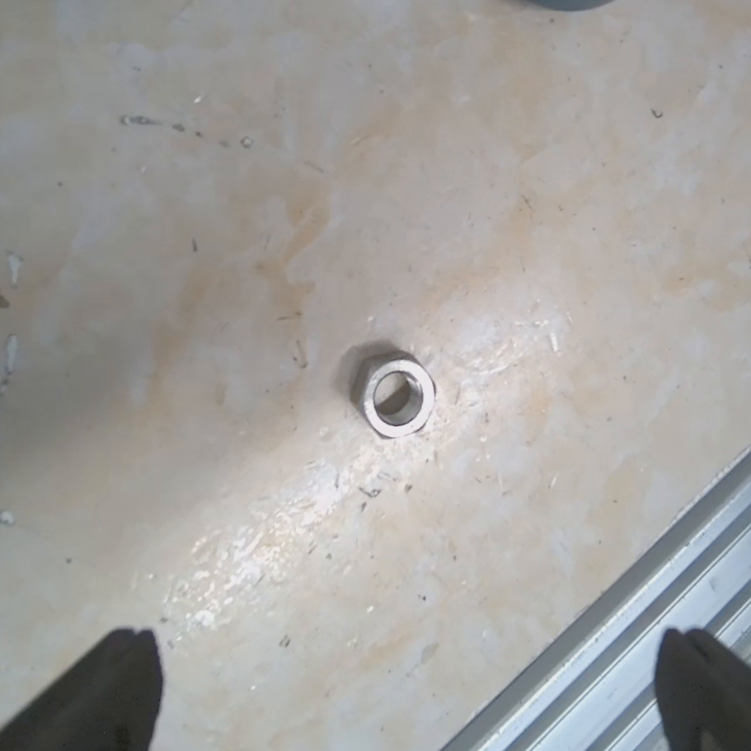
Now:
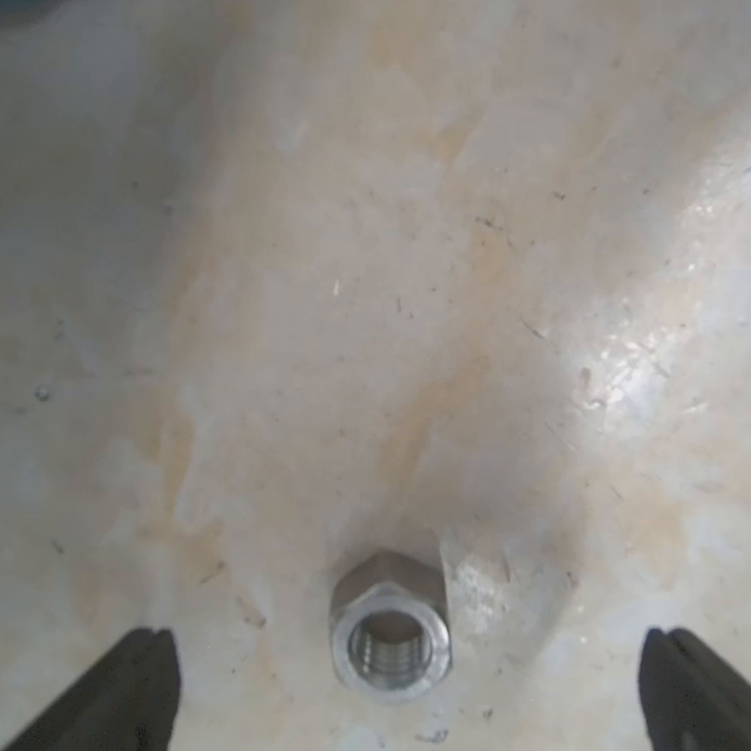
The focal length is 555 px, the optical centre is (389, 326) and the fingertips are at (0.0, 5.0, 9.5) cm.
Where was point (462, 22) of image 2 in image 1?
[554, 102]
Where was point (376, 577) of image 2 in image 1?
[401, 358]
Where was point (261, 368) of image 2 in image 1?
[384, 206]
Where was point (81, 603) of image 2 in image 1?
[187, 293]
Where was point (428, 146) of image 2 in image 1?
[517, 147]
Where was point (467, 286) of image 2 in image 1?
[504, 226]
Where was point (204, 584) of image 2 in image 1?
[280, 321]
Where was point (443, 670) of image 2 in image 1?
[402, 445]
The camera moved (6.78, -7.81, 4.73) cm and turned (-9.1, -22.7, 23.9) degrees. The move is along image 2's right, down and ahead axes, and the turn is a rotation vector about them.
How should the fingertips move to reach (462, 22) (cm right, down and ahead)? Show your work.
In image 1: (554, 102)
Lens distortion: small
Without the rotation = (554, 102) rotated by (9.1, 22.7, -23.9) degrees = (694, -185)
Shift in x = 694 - 462 = 232 px
Pixels from centre = 694 - 389 = 305 px
Depth = (focal length × move right - pixels from centre × move ahead) / shift = (555 × 6.78 - 305 × 4.73) / 232 = (3762.9 - 1442.65) / 232 = 2320.25 / 232 = 10.0 cm
Right of the camera ≈ 1.3 cm
Down from the camera ≈ -5.1 cm
From the fingertips = (right, down, depth) - fingertips = (1.3, -5.1, 10.0) - (0.0, 5.0, 9.5) = (1.3, -10.1, 0.5) cm
Between the fingers? no
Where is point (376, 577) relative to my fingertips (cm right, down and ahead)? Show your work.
In image 1: (401, 358)
Lens distortion: small
Without the rotation = (401, 358) rotated by (9.1, 22.7, -23.9) degrees = (624, 212)
Shift in y = 212 - 577 = -365 px
Pixels from centre = 212 - 326 = -114 px
Depth = (focal length × move down - pixels from centre × move ahead) / shift = (555 × (-7.81) - (-114) × 4.73) / (-365) = (-4334.55 - (-539.22)) / (-365) = -3795.33 / (-365) = 10.4 cm
Right of the camera ≈ -0.3 cm
Down from the camera ≈ 4.4 cm
From the fingertips = (right, down, depth) - fingertips = (-0.3, 4.4, 10.4) - (0.0, 5.0, 9.5) = (-0.3, -0.6, 0.9) cm
Between the fingers? maybe
